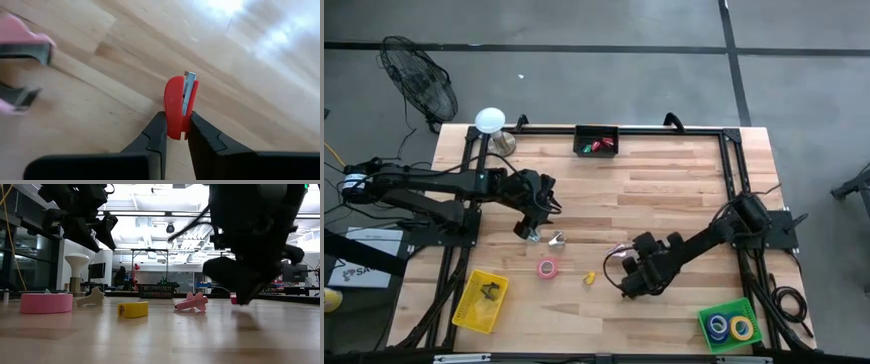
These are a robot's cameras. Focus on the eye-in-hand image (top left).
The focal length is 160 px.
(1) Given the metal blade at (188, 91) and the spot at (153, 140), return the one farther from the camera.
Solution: That's the metal blade at (188, 91).
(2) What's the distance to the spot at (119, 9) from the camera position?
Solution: Maybe 0.126 m.
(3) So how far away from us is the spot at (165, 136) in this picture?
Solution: Depth: 0.077 m.
